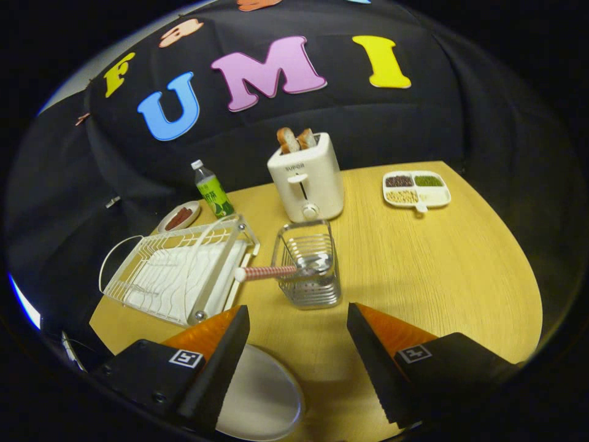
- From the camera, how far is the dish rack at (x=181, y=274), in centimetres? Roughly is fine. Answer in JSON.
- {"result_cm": 41}
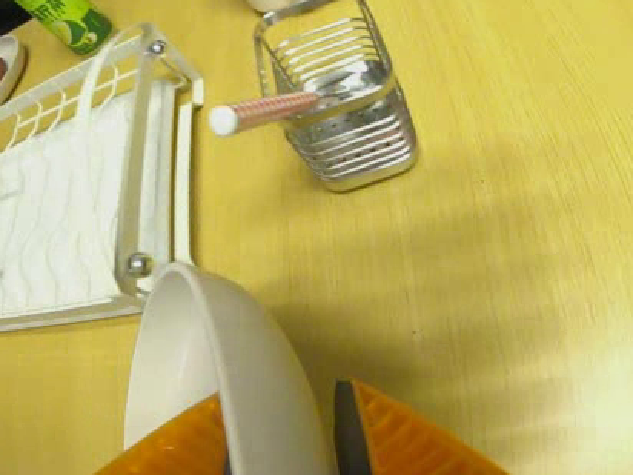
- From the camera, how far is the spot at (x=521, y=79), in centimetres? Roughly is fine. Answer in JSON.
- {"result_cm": 32}
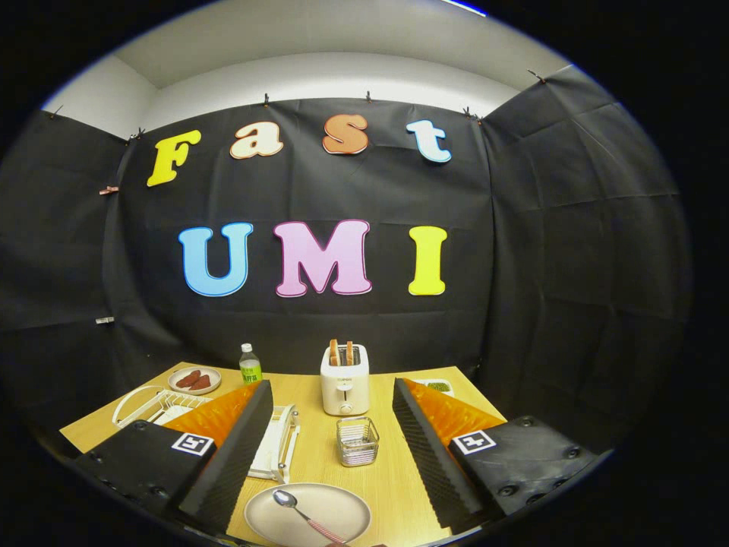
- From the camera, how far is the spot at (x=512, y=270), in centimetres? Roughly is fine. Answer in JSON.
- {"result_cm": 96}
